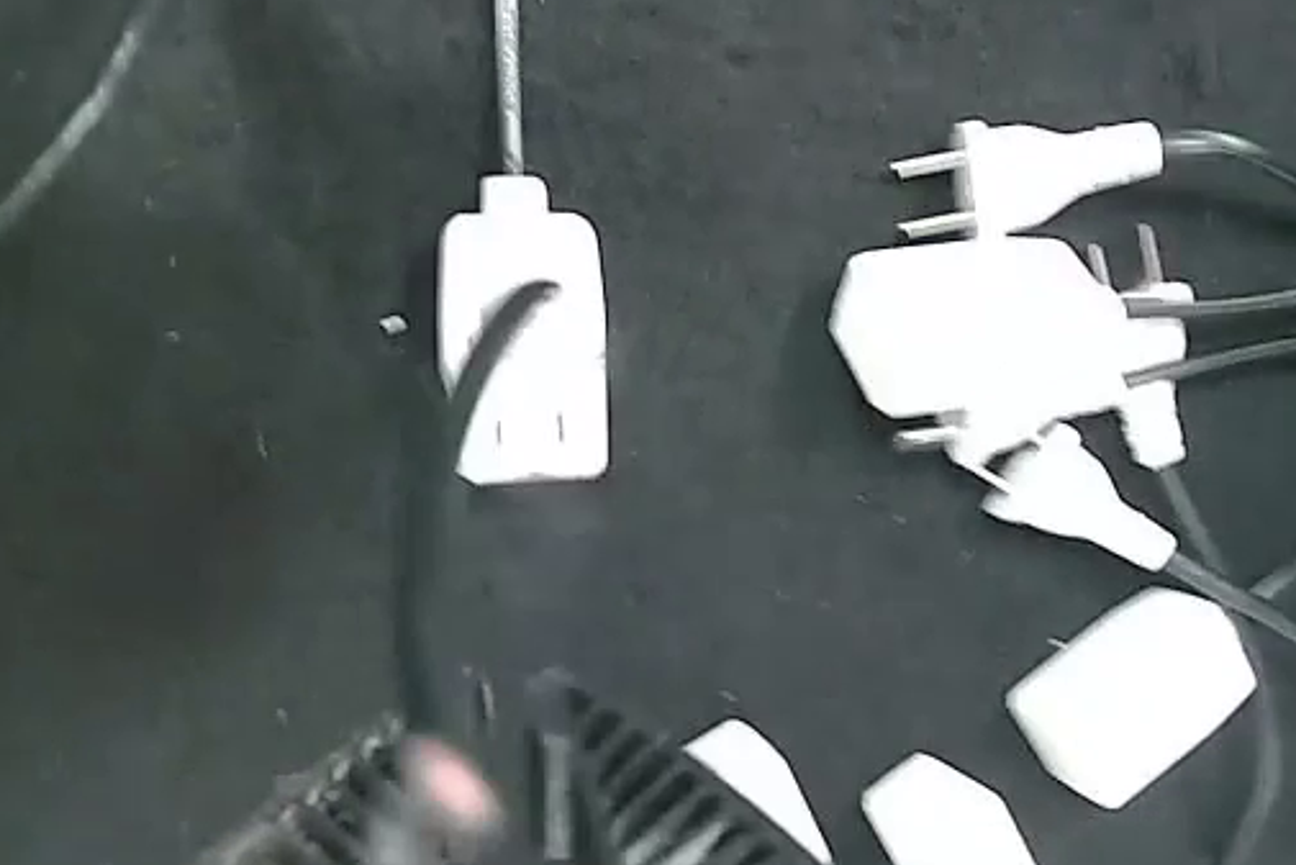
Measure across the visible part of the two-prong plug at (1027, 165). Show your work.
Actual size ≈ 2.1 cm
Opposite edges: (1027, 124), (1027, 229)
Apparent size = 229 − 124 = 105 px
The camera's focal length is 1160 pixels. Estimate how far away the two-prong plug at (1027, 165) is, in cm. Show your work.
Depth = focal length × actual size / apparent size = 1160 × 2.1 / 105 = 23.2 cm
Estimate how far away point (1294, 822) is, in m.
0.309
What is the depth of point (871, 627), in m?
0.269
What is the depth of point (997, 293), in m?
0.230
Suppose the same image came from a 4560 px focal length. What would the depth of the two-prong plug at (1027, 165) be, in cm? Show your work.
Depth = focal length × actual size / apparent size = 4560 × 2.1 / 105 = 91.2 cm
